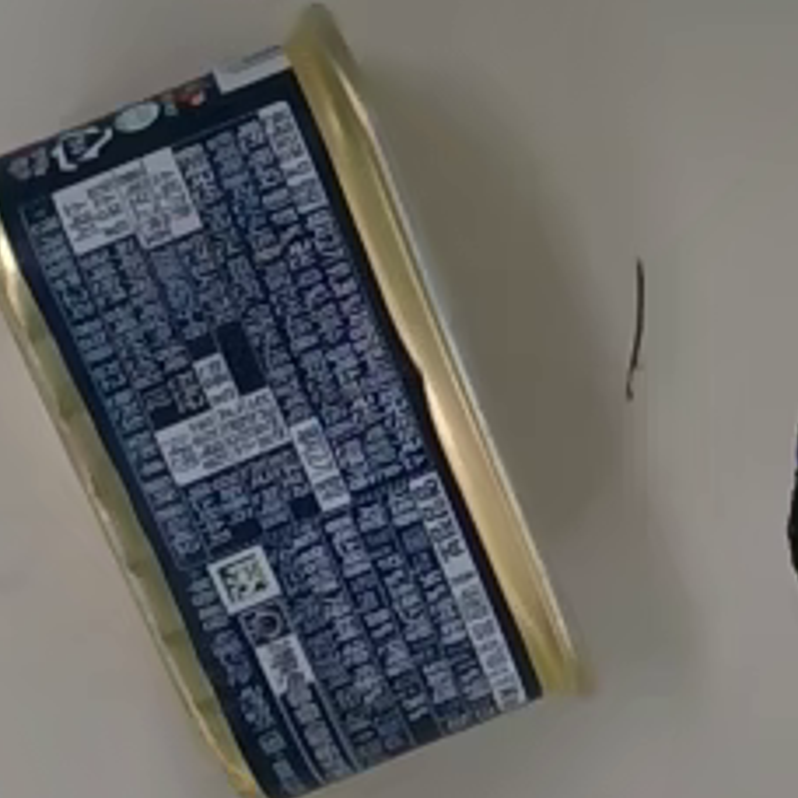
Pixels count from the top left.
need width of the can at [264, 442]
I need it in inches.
1.9
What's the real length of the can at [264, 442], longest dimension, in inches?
3.5
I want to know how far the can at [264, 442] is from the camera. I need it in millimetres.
169
